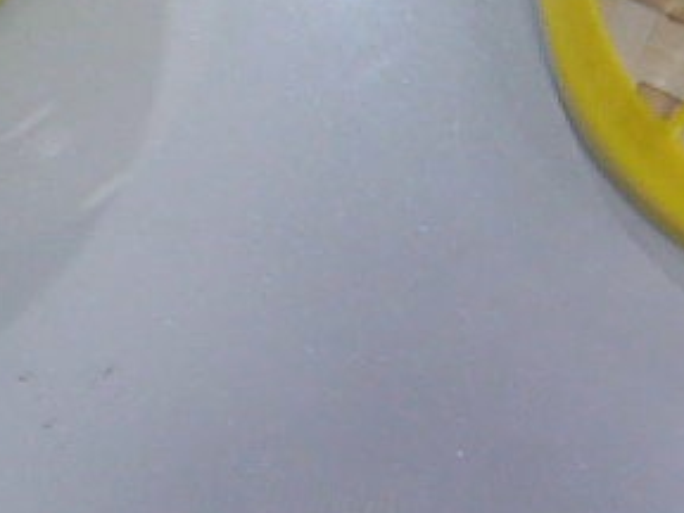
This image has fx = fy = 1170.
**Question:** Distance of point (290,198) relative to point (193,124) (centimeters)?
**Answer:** 3.7 centimeters

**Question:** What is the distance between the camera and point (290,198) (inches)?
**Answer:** 12.8 inches

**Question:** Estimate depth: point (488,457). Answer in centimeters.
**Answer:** 29.3 centimeters

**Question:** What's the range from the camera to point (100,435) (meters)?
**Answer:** 0.313 meters

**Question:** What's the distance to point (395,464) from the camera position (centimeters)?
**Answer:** 29.6 centimeters

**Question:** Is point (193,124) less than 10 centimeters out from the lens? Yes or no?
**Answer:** No

